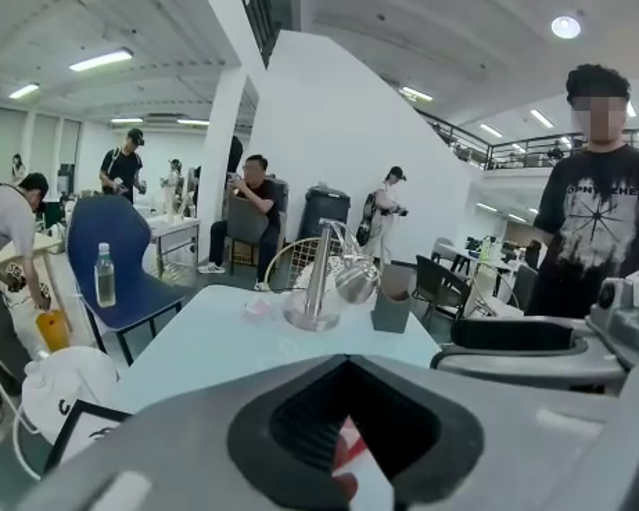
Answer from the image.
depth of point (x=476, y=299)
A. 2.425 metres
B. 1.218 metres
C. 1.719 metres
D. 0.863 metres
B. 1.218 metres
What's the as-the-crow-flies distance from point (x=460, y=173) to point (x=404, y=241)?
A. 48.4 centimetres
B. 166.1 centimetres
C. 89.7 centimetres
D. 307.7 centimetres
B. 166.1 centimetres
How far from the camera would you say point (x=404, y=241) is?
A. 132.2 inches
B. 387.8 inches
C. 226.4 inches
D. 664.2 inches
A. 132.2 inches
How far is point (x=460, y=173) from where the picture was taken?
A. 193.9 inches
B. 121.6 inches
B. 121.6 inches
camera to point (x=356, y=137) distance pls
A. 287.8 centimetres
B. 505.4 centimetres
A. 287.8 centimetres
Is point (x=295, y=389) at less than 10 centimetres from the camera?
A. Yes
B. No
A. Yes
